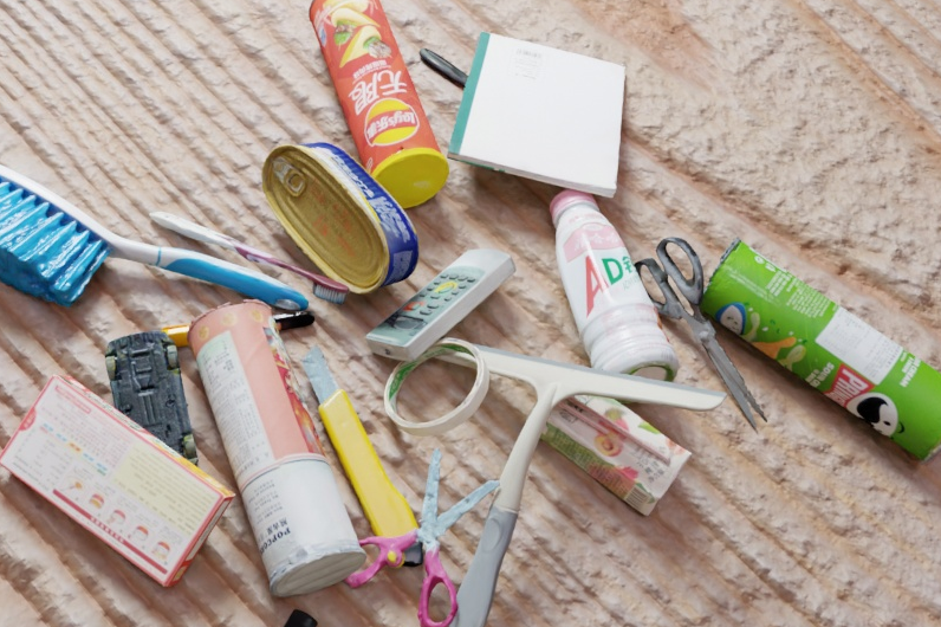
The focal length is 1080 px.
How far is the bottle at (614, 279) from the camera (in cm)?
91.0
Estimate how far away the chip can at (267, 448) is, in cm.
79.4
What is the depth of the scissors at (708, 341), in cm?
90.6
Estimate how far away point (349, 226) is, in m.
0.868
